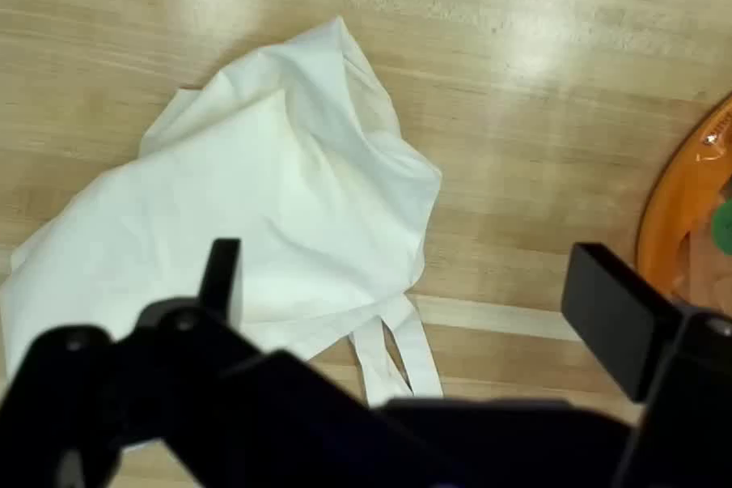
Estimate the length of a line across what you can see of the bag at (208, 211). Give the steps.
True size ≈ 22.3 cm
Opposite edges: (62, 212), (430, 210)
Size in pixels = sqrt((430 - 62)^2 + (212 - 210)^2) = 368 px
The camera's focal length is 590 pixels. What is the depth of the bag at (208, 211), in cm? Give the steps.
Distance from the camera = focal length * true size / size in pixels = 590 * 22.3 / 368 = 35.8 cm
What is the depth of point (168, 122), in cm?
39.1
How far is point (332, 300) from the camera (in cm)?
37.9
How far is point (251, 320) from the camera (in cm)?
37.8
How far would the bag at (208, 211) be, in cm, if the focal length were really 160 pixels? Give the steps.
Distance from the camera = focal length * true size / size in pixels = 160 * 22.3 / 368 = 9.7 cm
